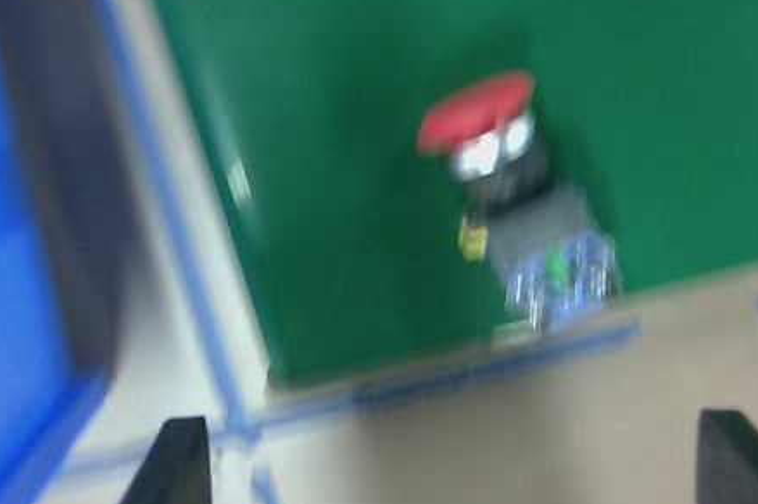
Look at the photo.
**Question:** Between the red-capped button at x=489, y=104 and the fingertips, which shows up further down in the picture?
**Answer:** The fingertips.

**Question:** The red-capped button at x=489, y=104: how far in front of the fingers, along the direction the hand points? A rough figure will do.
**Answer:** Roughly 14 centimetres.

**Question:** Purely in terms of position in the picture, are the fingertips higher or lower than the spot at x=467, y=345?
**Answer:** Lower.

